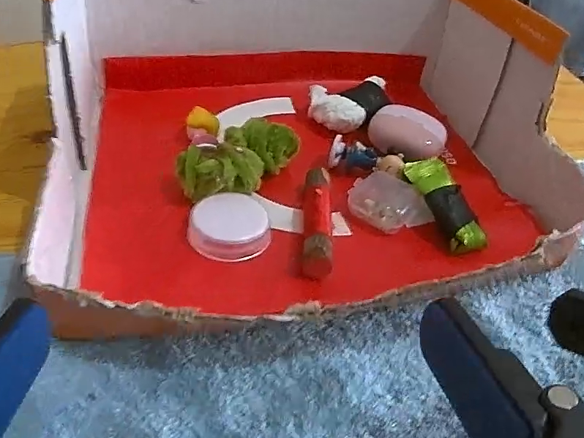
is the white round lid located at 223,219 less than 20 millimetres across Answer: No.
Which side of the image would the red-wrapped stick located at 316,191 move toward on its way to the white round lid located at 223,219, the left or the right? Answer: Left.
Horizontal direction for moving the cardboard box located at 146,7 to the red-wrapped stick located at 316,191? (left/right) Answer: Right.
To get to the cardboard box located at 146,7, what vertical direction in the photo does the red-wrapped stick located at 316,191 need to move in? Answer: Up.
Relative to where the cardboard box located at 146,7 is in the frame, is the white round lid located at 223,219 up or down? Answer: Down.
